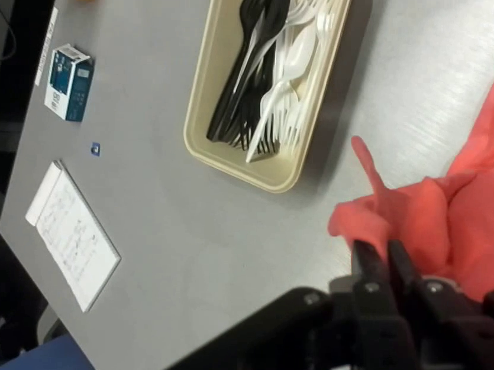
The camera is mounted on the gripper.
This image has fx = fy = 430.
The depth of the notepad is 68.1 centimetres.
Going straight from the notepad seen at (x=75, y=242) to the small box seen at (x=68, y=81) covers 24.3 centimetres.
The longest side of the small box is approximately 10.3 centimetres.
